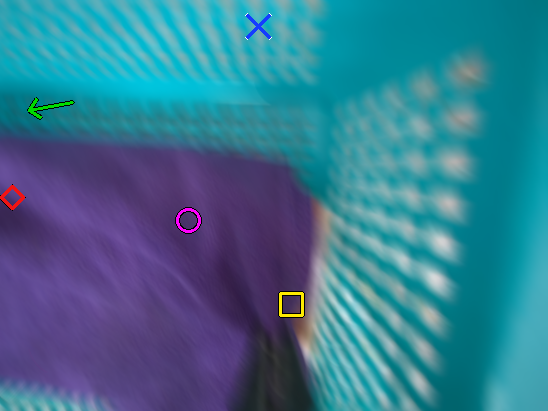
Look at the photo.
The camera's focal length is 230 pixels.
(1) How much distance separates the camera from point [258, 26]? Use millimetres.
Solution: 95
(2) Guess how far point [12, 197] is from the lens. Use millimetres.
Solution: 134
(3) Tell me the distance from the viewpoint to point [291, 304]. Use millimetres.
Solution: 101
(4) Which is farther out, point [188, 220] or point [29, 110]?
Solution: point [29, 110]
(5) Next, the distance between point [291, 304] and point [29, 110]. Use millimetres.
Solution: 214
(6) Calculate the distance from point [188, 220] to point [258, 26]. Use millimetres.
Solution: 95
